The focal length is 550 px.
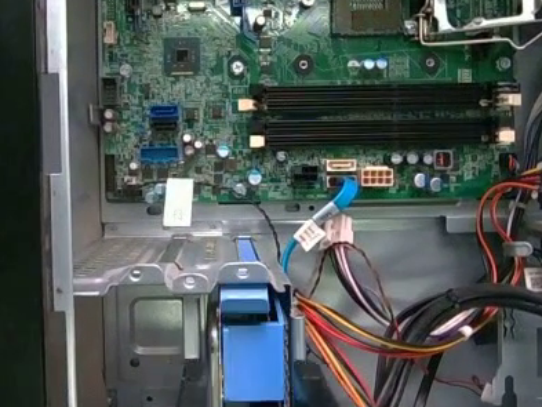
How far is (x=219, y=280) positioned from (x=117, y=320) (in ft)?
0.586

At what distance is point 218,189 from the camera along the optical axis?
0.324 m

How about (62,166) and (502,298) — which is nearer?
(62,166)

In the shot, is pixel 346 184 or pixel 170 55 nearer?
pixel 346 184

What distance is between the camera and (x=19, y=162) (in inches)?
6.37

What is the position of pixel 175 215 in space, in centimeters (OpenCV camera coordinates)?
(-4.6, 0.6, 26.1)

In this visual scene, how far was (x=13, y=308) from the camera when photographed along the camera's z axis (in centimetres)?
16.4

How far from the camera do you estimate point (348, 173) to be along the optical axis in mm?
327

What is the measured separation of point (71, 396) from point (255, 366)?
62 mm

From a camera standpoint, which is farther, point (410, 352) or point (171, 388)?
point (171, 388)

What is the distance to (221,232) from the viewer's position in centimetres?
33.2

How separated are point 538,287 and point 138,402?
0.242 metres

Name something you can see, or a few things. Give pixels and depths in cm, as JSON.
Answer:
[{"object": "disk", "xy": [251, 352], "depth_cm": 18.9}]

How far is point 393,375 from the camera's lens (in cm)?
29.4

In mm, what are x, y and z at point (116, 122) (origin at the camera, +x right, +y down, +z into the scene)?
(-92, -48, 315)

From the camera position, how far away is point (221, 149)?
31.6 cm

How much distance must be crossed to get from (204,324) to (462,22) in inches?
9.59

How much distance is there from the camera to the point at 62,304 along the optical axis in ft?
0.565
